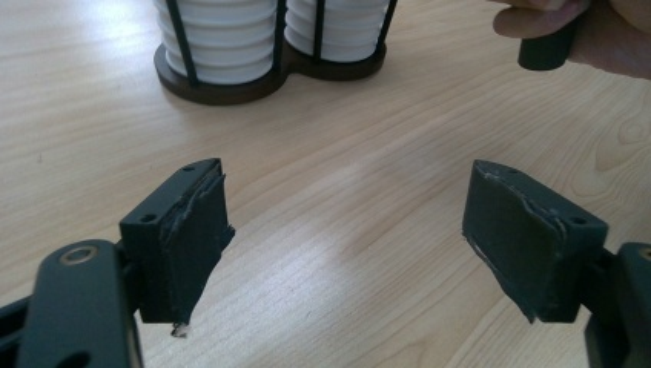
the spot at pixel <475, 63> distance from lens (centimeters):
34.8
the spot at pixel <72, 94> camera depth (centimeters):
24.1
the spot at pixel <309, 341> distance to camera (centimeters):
15.7
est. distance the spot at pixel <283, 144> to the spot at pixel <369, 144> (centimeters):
6.3
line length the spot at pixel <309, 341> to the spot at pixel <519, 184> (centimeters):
11.8
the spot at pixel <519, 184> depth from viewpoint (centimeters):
8.7
